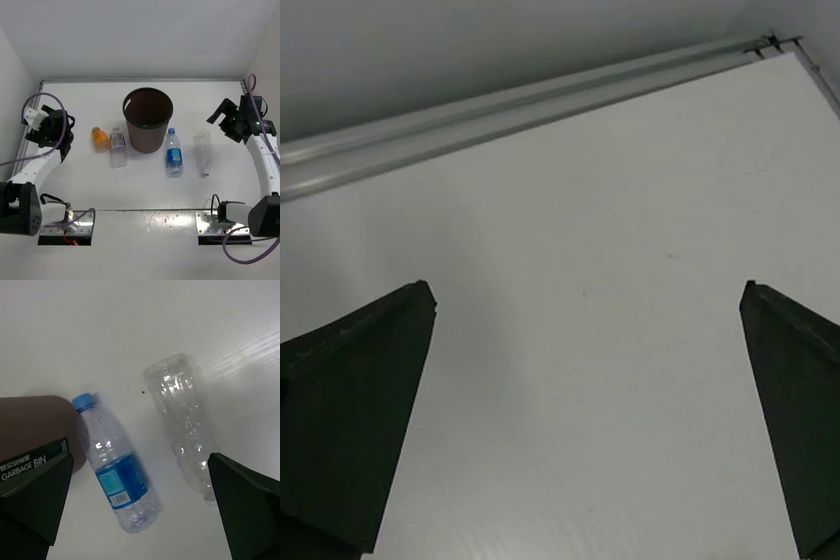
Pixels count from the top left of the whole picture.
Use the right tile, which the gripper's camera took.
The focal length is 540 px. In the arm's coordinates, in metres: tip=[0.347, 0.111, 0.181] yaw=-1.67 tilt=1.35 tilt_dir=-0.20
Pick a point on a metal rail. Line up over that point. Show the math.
Metal rail: at (441, 127)
Where the gripper would land: (470, 398)
Offset right in the image ≈ -0.037 m
Offset up in the image ≈ 0.180 m
Image right, in the arm's axes = (cos(yaw), sin(yaw)) = (cos(-1.67), sin(-1.67)) = (-0.099, -0.995)
Image up, in the arm's axes = (-sin(yaw), cos(yaw)) = (0.995, -0.099)
Move = offset right × image right + offset up × image up = -0.037 × (-0.099, -0.995) + 0.180 × (0.995, -0.099) = (0.183, 0.019) m
Goal = tip + move = (0.347, 0.111) + (0.183, 0.019) = (0.530, 0.130) m
Length of the move = √(0.183² + 0.019²) = 0.184 m
Lined up already (within 0.02 m)? 0.184 ≥ 0.02, so no
